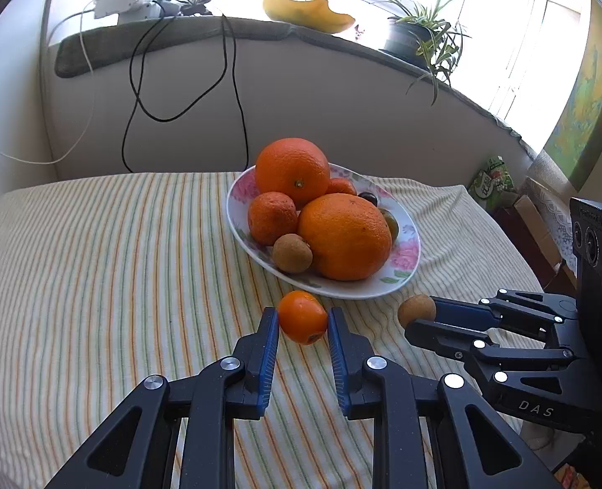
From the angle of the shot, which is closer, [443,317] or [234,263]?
[443,317]

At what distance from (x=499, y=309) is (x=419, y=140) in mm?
541

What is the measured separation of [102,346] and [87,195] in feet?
0.580

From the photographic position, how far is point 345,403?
0.067 meters

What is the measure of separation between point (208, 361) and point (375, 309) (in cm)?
13.2

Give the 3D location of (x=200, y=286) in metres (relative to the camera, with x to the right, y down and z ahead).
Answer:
(-0.073, 0.030, 0.173)

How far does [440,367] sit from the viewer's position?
6.46 inches

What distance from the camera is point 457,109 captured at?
0.496m

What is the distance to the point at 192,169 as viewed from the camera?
17.70 inches

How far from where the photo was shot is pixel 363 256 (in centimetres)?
16.3

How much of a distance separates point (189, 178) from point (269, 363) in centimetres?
23.2

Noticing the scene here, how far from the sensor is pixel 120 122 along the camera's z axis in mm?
323

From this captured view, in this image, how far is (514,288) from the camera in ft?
0.856

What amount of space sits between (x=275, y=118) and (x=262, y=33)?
6.64 inches

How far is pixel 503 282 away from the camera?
26.5 cm

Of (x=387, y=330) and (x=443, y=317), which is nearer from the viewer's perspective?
(x=443, y=317)

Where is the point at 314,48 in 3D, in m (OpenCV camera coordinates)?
(0.022, -0.337, 0.344)

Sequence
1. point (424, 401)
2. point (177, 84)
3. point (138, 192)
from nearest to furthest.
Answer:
point (424, 401), point (138, 192), point (177, 84)

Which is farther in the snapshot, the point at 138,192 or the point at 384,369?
the point at 138,192

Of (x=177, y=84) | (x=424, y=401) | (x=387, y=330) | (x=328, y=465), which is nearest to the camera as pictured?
(x=424, y=401)

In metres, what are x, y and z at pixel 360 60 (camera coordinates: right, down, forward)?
(0.109, -0.344, 0.375)

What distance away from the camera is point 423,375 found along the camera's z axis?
0.158 metres

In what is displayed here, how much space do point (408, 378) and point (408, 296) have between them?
15.6 cm
